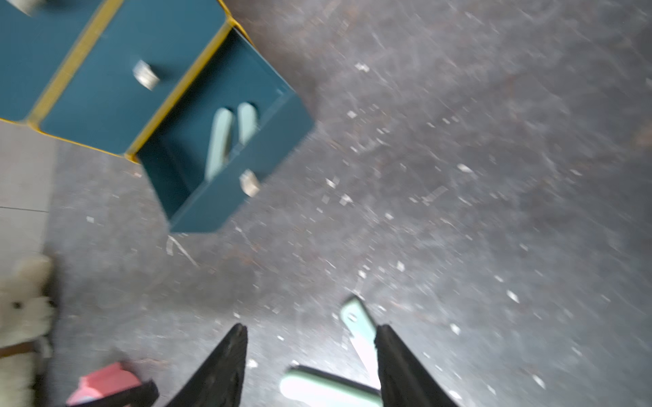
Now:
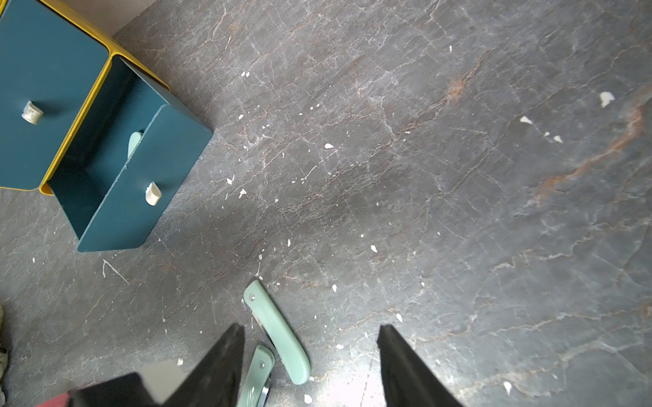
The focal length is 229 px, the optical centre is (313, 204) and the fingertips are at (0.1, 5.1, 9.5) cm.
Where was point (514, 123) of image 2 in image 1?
out of view
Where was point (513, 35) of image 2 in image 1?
out of view
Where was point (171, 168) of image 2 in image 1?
[271, 158]
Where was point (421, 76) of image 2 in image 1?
[603, 110]
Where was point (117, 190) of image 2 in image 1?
[221, 175]
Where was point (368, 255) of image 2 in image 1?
[505, 303]
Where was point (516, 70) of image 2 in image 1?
out of view
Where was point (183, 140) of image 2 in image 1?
[291, 131]
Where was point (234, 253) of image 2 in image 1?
[330, 263]
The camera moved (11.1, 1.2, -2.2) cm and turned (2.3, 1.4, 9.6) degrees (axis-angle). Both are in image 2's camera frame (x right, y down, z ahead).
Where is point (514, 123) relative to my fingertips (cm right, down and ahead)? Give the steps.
Same point in image 1: out of view, so can't triangulate
Estimated depth ≈ 18.3 cm
Right of the camera ≈ 16.1 cm
Down from the camera ≈ -6.0 cm
Offset = (right, down, depth) - fingertips = (16.1, -6.0, 18.3) - (0.1, 5.1, 9.5) = (16.0, -11.1, 8.8) cm
If I closed now, would that point be between the fingertips? no
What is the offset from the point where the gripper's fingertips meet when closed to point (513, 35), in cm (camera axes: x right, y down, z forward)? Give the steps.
Same point in image 1: out of view, so can't triangulate
Estimated depth ≈ 19.2 cm
Right of the camera ≈ 16.9 cm
Down from the camera ≈ -13.2 cm
Offset = (right, down, depth) - fingertips = (16.9, -13.2, 19.2) - (0.1, 5.1, 9.5) = (16.8, -18.3, 9.7) cm
If I closed now, would that point be between the fingertips? no
